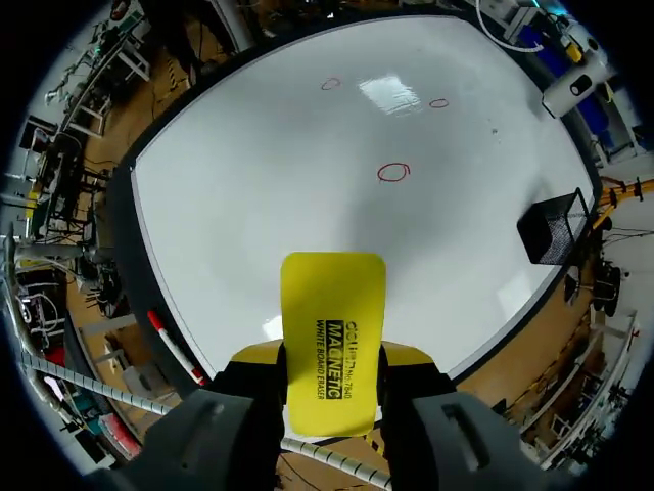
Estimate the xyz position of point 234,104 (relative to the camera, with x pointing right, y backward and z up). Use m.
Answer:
(-0.149, -0.248, 0.222)

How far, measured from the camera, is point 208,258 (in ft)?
0.804

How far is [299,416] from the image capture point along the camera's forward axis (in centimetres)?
8.9

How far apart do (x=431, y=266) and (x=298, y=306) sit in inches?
7.33

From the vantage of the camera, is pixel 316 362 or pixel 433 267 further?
pixel 433 267

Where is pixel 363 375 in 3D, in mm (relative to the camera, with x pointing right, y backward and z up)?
(15, -90, -60)

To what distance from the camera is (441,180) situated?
0.228m

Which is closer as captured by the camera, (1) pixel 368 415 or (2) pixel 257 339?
(1) pixel 368 415

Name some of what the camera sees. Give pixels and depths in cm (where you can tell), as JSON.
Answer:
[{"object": "eraser", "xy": [333, 338], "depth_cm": 9.1}, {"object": "cup", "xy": [551, 227]}]

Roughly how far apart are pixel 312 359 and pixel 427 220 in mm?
201

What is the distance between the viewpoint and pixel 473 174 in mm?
225

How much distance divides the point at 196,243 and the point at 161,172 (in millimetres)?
157

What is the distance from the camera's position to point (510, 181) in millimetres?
220

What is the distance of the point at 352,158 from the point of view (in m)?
0.235

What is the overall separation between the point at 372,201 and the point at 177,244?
0.270m

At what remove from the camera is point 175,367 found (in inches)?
10.01

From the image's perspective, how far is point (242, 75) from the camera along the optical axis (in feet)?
0.817

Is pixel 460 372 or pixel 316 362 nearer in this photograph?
pixel 316 362
